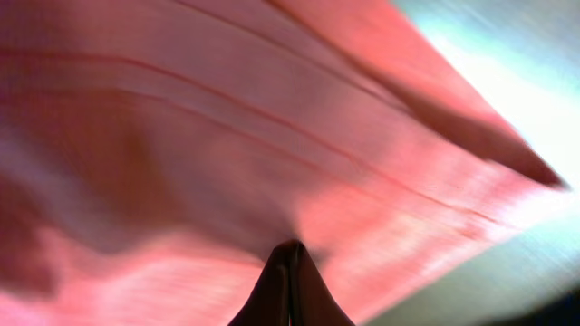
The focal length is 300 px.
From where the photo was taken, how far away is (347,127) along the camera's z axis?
0.237 ft

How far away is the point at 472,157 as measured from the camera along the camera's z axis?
0.255ft

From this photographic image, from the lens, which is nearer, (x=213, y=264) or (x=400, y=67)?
(x=400, y=67)

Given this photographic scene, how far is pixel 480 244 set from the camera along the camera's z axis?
99mm

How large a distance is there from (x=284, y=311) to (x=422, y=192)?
0.051 m

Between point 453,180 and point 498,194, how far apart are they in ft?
0.053

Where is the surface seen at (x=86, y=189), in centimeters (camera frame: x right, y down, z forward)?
(-5.5, 0.8, 8.0)

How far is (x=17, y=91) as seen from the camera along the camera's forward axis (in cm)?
6.3

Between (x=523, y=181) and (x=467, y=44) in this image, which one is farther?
(x=523, y=181)

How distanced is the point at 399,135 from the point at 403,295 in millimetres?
78

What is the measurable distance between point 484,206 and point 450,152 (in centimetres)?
2.5

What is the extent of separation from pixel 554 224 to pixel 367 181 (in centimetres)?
6.7

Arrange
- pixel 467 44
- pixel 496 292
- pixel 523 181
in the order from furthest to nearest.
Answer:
pixel 496 292
pixel 523 181
pixel 467 44

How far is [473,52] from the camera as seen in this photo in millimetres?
60

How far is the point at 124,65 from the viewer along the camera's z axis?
0.061 metres

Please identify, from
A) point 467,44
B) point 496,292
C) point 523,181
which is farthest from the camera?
point 496,292

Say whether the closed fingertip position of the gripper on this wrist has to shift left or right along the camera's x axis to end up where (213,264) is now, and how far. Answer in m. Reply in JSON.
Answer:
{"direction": "left", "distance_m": 0.024}

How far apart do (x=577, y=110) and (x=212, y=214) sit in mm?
97

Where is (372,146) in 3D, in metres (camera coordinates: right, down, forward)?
(0.022, -0.004, 0.075)

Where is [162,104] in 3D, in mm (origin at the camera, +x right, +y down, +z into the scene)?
(-29, -13, 67)

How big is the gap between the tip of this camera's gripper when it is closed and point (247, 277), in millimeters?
16

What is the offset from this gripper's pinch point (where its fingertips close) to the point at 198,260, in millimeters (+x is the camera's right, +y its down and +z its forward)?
(-29, -2, 1)

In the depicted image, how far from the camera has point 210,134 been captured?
7.2 cm

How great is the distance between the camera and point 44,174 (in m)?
0.076

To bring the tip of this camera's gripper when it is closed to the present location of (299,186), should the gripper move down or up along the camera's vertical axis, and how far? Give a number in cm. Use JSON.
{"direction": "up", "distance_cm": 2.8}

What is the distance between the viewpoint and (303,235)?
0.303 feet

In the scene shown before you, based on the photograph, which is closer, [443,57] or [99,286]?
[443,57]
